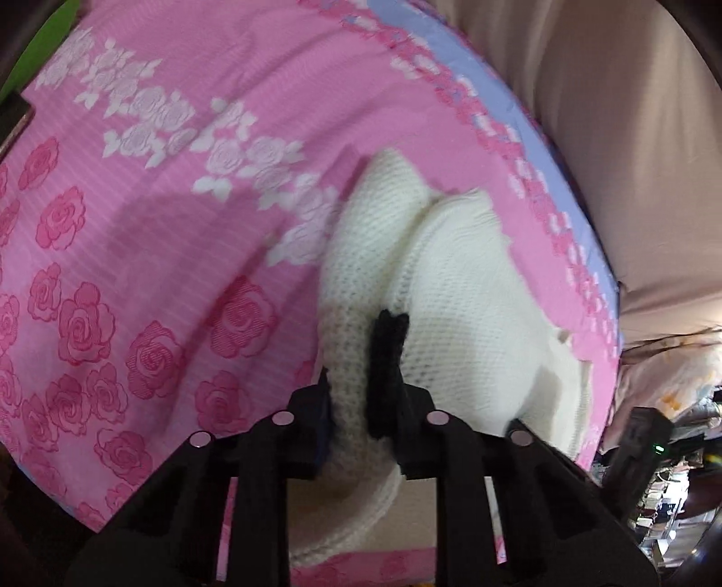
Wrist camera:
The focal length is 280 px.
Query: Quick one: depth of the pink rose-patterned bedsheet at <181, 226>? Answer in mm. No need to be exact. Reply in plain English.
Result: The picture puts the pink rose-patterned bedsheet at <181, 226> at a depth of 114 mm.
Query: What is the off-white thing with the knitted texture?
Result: It looks like a folded knitted garment, such as a sweater.
Query: Give the depth of the surface at <398, 227> relative to the camera. Answer in mm. No need to be exact. Reply in plain English.
Result: The depth at the surface at <398, 227> is 146 mm.
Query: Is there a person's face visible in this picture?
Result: No, there is no face in view.
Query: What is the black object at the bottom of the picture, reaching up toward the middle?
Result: It is a black gripper with two jaws.
